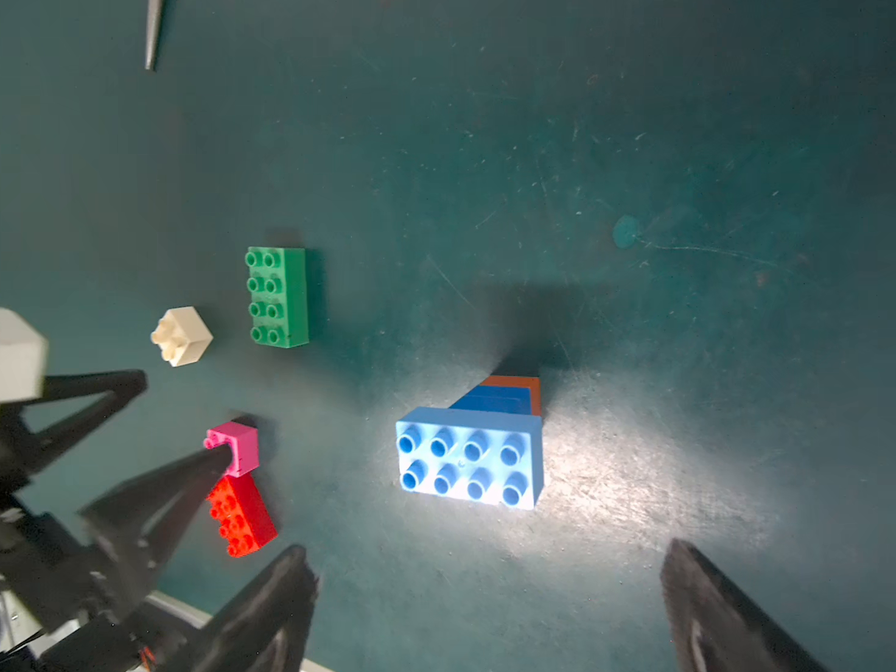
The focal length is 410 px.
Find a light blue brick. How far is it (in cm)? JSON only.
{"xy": [507, 436], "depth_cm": 17.0}
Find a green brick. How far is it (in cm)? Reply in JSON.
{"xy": [276, 284], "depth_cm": 28.0}
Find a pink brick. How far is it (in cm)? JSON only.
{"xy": [247, 456], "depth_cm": 33.5}
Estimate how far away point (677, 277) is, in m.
0.207
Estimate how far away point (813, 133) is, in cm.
17.9
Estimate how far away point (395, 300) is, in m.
0.272
